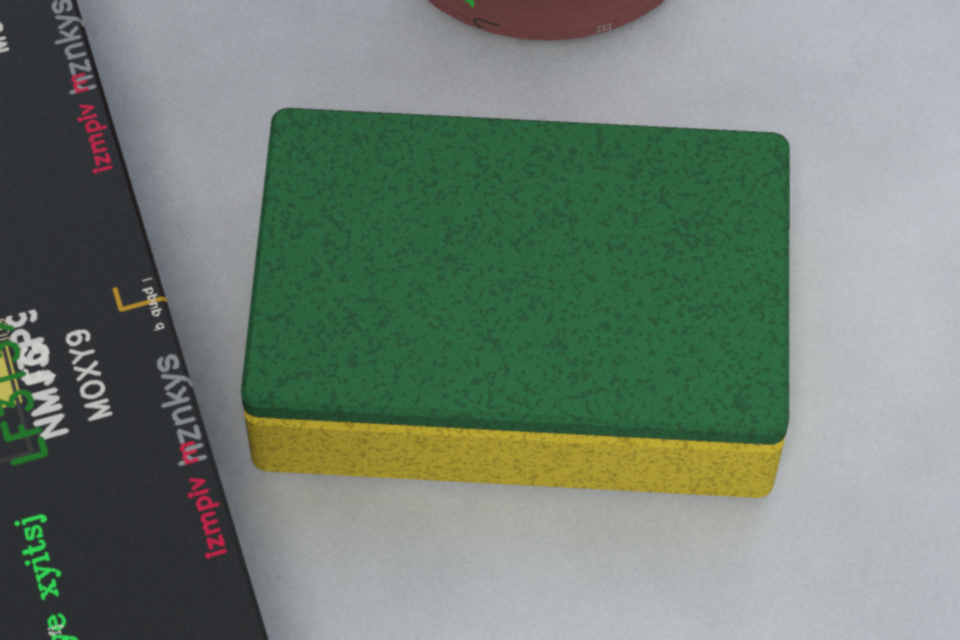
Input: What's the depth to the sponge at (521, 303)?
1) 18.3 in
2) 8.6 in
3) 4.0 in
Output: 1
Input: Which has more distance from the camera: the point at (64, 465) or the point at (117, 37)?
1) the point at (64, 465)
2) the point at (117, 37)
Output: 2
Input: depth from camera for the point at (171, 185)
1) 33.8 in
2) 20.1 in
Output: 2
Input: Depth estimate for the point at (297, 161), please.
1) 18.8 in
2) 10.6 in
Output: 1
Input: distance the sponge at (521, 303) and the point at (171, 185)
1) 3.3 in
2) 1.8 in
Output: 1
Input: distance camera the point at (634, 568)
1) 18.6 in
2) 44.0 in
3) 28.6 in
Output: 1
